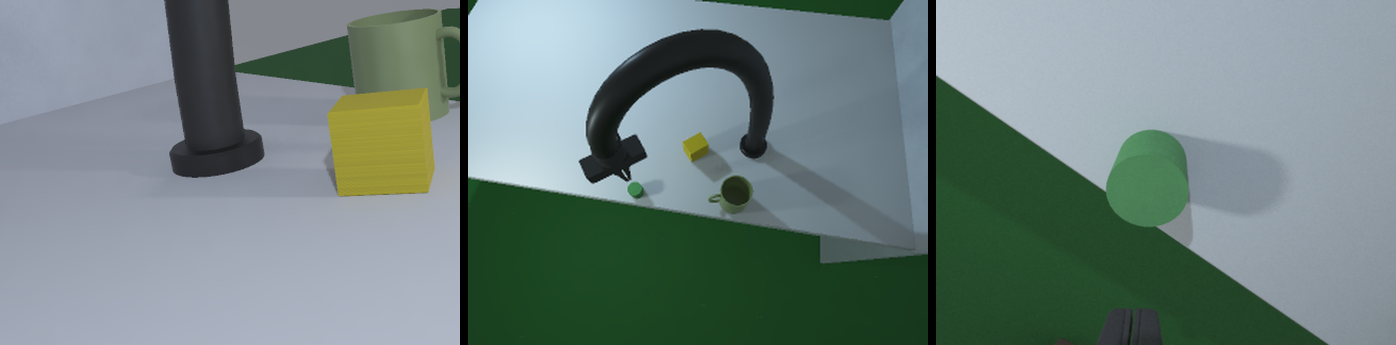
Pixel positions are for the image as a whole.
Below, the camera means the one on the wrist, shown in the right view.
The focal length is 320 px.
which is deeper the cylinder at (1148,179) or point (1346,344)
For the cylinder at (1148,179) versus point (1346,344), the deeper object is point (1346,344).
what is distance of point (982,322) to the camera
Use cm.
The camera is separated from point (982,322) by 129.4 cm.
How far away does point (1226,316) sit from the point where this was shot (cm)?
The camera is separated from point (1226,316) by 123.8 cm.
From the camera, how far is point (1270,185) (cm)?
The distance from the camera to point (1270,185) is 21.4 cm.
